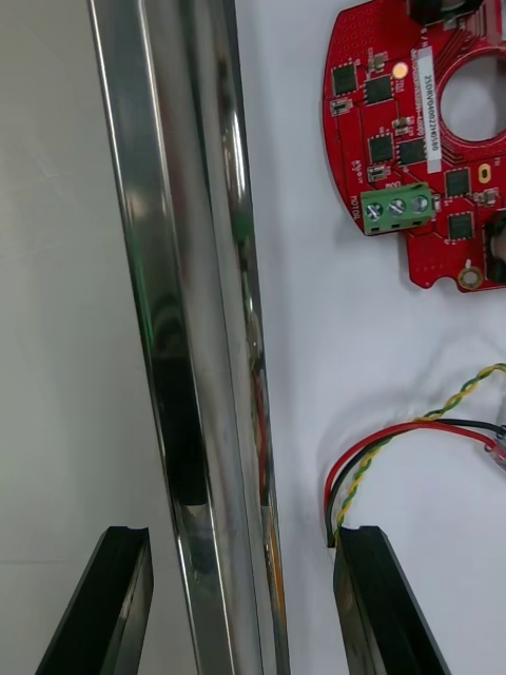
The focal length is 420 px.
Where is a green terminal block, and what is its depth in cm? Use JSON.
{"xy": [405, 207], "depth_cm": 9.4}
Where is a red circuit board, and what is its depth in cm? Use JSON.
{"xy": [376, 38], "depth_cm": 9.8}
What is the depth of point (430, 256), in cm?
10.9
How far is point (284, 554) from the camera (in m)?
0.144
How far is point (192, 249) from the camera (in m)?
0.093
